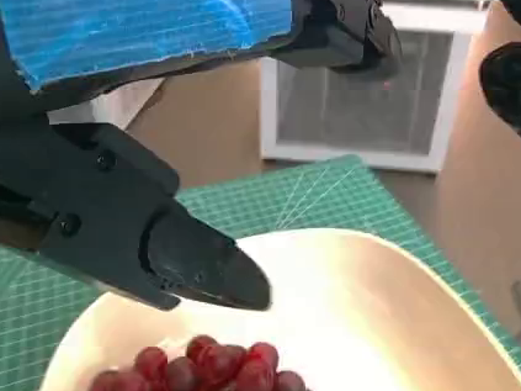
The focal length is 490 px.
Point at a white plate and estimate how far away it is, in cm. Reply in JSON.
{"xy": [389, 350], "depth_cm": 30.4}
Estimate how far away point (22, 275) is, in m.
0.368
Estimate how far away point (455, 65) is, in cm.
154.6
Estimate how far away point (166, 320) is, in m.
0.291
